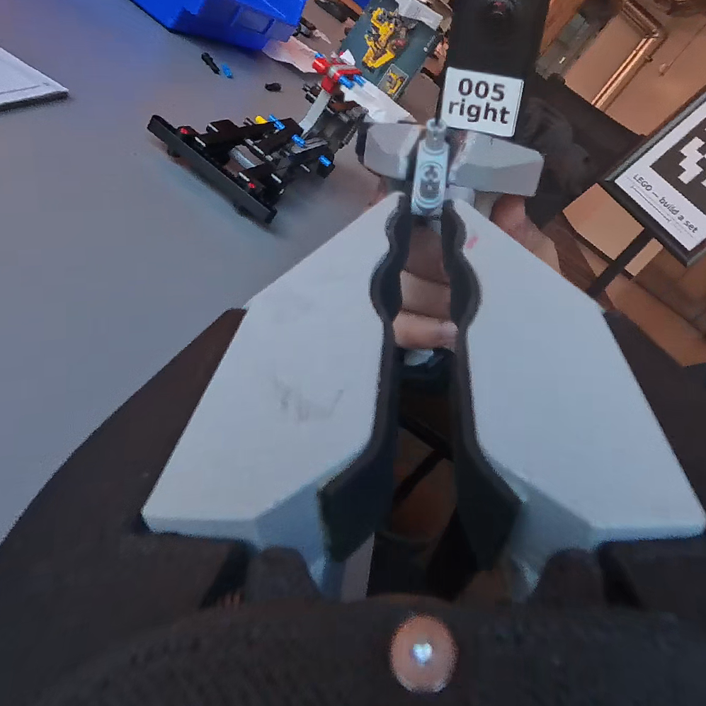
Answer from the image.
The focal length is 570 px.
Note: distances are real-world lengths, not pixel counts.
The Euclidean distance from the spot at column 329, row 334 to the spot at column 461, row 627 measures 4.8 cm.
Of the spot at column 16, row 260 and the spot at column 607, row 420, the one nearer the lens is the spot at column 607, row 420.
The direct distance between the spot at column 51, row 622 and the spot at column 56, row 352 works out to 14.8 cm.
